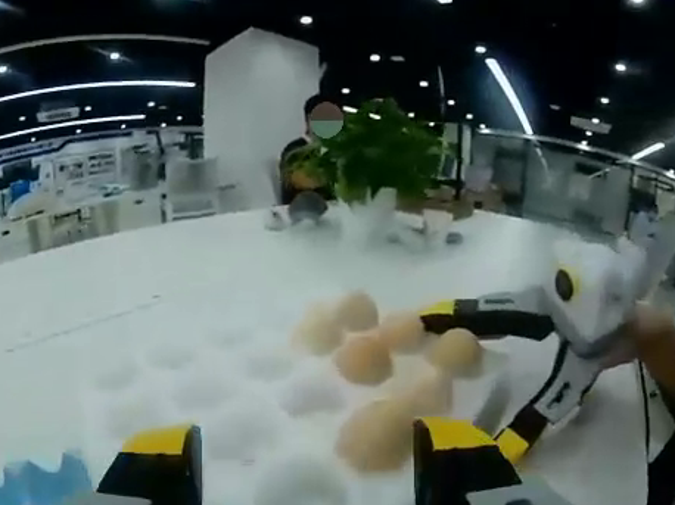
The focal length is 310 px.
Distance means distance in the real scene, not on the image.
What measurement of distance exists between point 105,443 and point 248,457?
87 millimetres

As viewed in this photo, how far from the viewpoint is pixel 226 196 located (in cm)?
279.9

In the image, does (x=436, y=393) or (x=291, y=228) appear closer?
(x=436, y=393)

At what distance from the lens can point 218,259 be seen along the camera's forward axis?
1.836 feet

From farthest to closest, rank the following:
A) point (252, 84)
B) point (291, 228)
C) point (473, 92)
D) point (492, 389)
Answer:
1. point (473, 92)
2. point (252, 84)
3. point (291, 228)
4. point (492, 389)

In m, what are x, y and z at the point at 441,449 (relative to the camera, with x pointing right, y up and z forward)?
(0.036, -0.063, 0.084)

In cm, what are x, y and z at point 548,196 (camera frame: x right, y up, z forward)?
(377.7, 106.5, 456.9)

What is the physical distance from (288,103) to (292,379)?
139.68 inches

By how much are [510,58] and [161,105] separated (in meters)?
5.325

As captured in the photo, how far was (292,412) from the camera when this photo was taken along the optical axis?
16.8 cm

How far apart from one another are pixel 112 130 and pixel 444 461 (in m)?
5.810

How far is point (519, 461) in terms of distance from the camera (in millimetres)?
155

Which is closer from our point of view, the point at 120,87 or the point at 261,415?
the point at 261,415

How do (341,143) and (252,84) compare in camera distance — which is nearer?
(341,143)

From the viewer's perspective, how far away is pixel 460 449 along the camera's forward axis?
0.273ft

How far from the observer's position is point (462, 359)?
207 mm

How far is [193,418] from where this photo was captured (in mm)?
152

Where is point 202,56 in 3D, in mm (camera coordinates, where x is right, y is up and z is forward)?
(-1743, 2776, 3411)

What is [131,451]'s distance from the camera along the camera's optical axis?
0.212ft

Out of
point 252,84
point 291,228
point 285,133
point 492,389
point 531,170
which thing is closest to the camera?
point 492,389

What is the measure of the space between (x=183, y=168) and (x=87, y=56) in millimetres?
2508

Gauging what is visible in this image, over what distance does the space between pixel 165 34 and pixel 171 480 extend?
166.86 inches

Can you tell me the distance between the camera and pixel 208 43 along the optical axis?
121.76 inches
